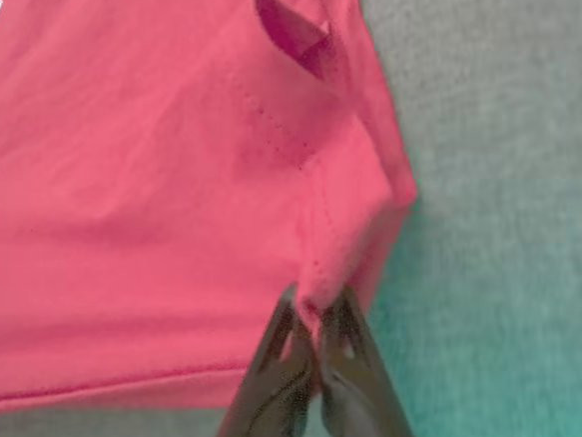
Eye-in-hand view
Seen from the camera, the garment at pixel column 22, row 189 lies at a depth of 0.16 meters.
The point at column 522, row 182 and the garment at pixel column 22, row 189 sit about 0.15 meters from each other.
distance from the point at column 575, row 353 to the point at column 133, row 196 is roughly 0.12 meters
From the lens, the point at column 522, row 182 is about 0.11 meters away.
